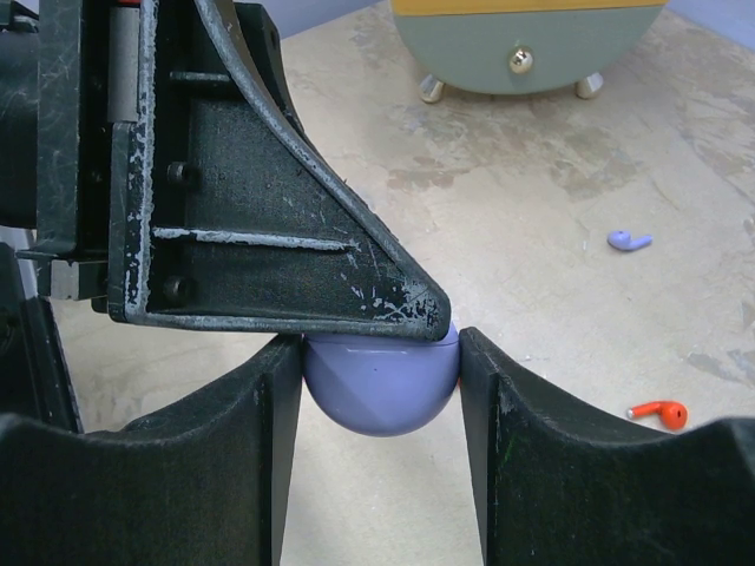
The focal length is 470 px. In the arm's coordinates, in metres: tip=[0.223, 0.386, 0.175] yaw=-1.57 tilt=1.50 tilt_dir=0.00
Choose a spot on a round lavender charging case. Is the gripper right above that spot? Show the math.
Round lavender charging case: at (379, 386)
Going straight down, the gripper lands at: (381, 338)
Offset right in the image ≈ -0.001 m
Offset up in the image ≈ -0.019 m
Image right, in the arm's axes = (cos(yaw), sin(yaw)) = (cos(-1.57), sin(-1.57)) = (0.001, -1.000)
Image up, in the arm's axes = (-sin(yaw), cos(yaw)) = (1.000, 0.001)
Move = offset right * image right + offset up * image up = -0.001 * (0.001, -1.000) + (-0.019) * (1.000, 0.001) = (-0.019, 0.001) m
Target = tip + move = (0.223, 0.386) + (-0.019, 0.001) = (0.204, 0.387) m
Length of the move = sqrt((-0.019)^2 + 0.001^2) = 0.019 m
Lined up (within 0.02 m)? 0.019 < 0.02, so yes
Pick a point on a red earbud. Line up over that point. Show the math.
Red earbud: at (673, 412)
Going straight down, the gripper lands at: (381, 338)
Offset right in the image ≈ 0.164 m
Offset up in the image ≈ 0.025 m, ignoring height (the point only appears below the landing spot because of the viewpoint)
Image right, in the arm's axes = (cos(yaw), sin(yaw)) = (cos(-1.57), sin(-1.57)) = (0.001, -1.000)
Image up, in the arm's axes = (-sin(yaw), cos(yaw)) = (1.000, 0.001)
Move = offset right * image right + offset up * image up = 0.164 * (0.001, -1.000) + 0.025 * (1.000, 0.001) = (0.025, -0.164) m
Target = tip + move = (0.223, 0.386) + (0.025, -0.164) = (0.248, 0.222) m
Length of the move = sqrt(0.025^2 + (-0.164)^2) = 0.166 m
Lined up to begin with (within 0.02 m)? 0.166 >= 0.02, so no
